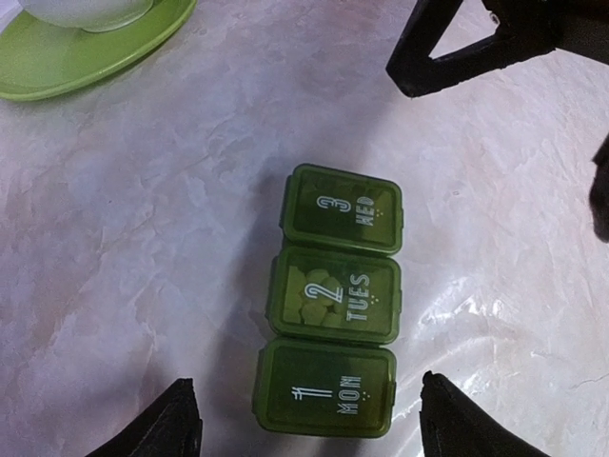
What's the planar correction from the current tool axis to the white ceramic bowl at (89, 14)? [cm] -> left 11.5, up 13.3
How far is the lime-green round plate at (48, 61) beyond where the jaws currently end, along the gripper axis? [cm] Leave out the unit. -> 11.3
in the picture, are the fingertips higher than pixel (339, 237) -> no
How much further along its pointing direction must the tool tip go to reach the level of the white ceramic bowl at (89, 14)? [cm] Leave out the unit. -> 10.2
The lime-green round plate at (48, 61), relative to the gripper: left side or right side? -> left
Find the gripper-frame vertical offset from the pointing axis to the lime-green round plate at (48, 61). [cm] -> up 11.5
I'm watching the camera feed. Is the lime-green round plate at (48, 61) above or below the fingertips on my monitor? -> above
